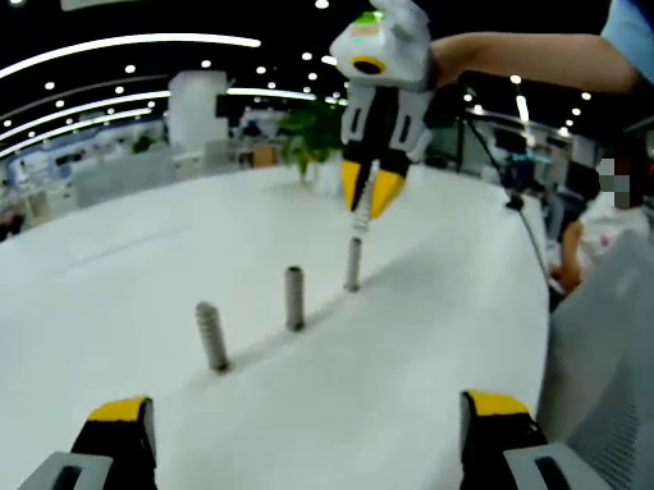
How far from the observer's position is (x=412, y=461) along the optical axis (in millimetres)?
116

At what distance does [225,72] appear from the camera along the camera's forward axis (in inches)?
168.94

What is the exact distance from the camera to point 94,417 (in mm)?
51

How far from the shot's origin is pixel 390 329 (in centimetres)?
23.3

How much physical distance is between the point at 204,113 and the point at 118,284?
4794 mm

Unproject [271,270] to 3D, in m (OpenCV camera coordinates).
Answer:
(-0.066, 0.031, 0.323)

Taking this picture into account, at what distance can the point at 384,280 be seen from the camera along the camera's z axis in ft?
1.026

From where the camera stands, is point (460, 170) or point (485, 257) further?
point (460, 170)

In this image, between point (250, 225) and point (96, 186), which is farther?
point (96, 186)

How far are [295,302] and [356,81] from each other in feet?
0.686

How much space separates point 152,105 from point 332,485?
6083 millimetres

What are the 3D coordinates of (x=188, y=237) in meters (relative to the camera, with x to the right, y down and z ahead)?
(-0.231, -0.017, 0.417)

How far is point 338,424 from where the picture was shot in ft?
0.469

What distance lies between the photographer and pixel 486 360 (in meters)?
0.193

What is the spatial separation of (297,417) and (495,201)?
105.1 cm

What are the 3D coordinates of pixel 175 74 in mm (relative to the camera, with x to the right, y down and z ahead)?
(-2581, -3172, 3641)

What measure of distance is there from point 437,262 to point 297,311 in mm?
236

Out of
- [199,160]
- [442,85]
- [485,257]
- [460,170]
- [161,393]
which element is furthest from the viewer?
[199,160]

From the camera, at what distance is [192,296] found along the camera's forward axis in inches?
10.34

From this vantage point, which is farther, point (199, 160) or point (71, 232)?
point (199, 160)

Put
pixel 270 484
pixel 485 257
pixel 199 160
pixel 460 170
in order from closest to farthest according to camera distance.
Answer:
pixel 270 484 → pixel 485 257 → pixel 460 170 → pixel 199 160

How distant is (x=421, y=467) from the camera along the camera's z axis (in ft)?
0.366

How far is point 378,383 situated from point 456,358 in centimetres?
7.6
